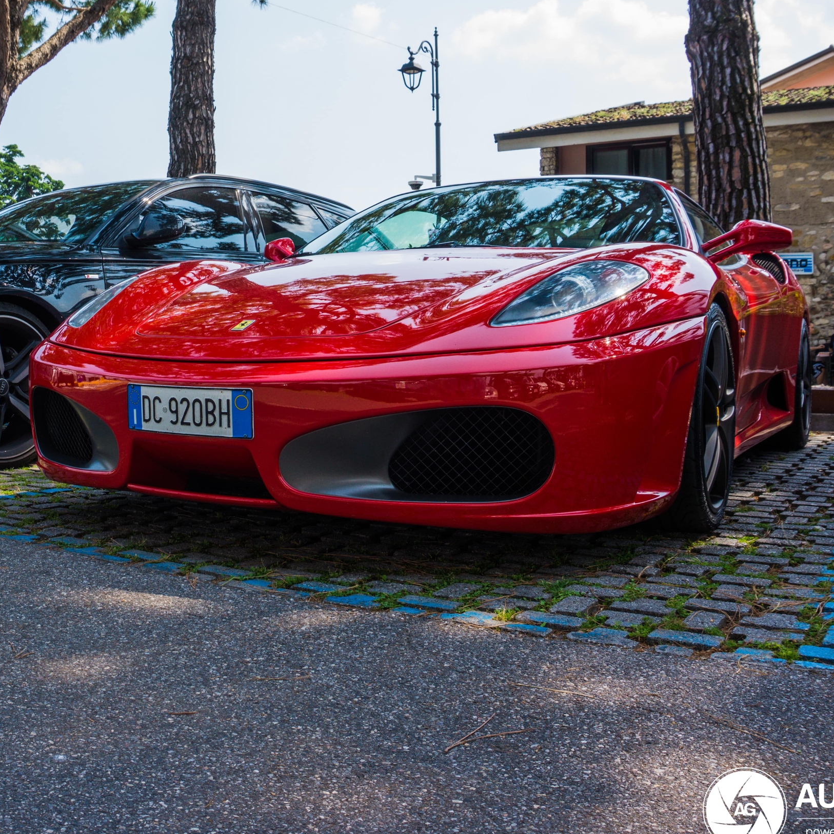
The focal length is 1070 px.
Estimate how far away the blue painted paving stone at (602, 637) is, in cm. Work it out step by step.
Opposite edges: (567, 633), (637, 642)
Physical size ~ 14.7 cm
Size in the image = sqrt((637 - 567)**2 + (642 - 633)**2) = 71 px
Distance from the camera = focal length * physical size / size in the image = 1070 * 14.7 / 71 = 221.5 cm
